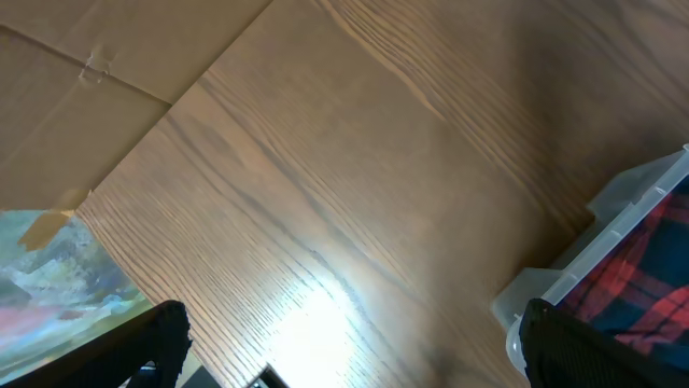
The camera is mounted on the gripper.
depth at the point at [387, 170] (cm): 45.0
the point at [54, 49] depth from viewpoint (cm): 33.1
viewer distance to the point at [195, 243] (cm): 47.5
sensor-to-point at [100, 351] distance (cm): 6.8
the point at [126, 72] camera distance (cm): 40.5
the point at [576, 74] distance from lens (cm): 43.0
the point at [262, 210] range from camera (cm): 46.6
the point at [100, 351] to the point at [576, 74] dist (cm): 52.5
